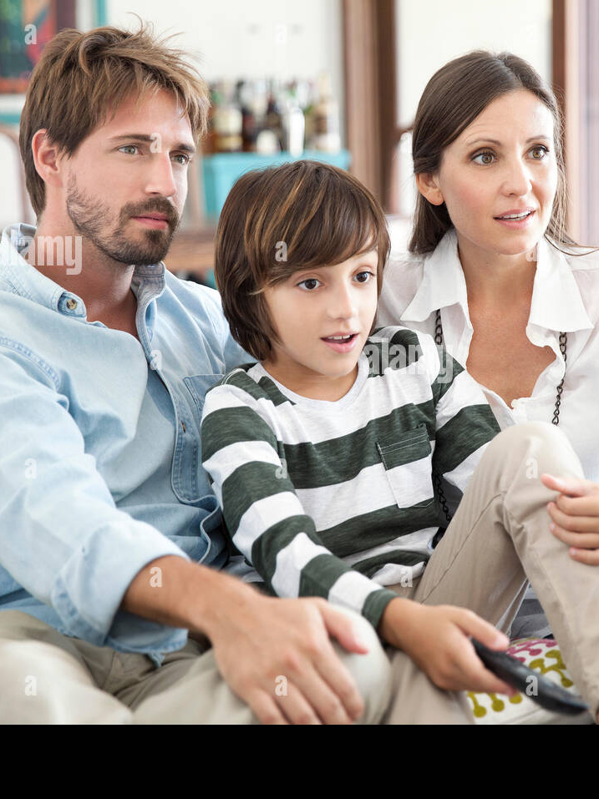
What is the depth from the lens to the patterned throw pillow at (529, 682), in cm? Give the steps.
Edge pixels: (471, 640), (586, 713)
Physical size parallel to the image plane ~ 15.1 cm
Apparent size = sqrt((586 - 471)**2 + (713 - 640)**2) = 136 px
Focal length ~ 1050 px
Depth = focal length * physical size / apparent size = 1050 * 15.1 / 136 = 116.6 cm
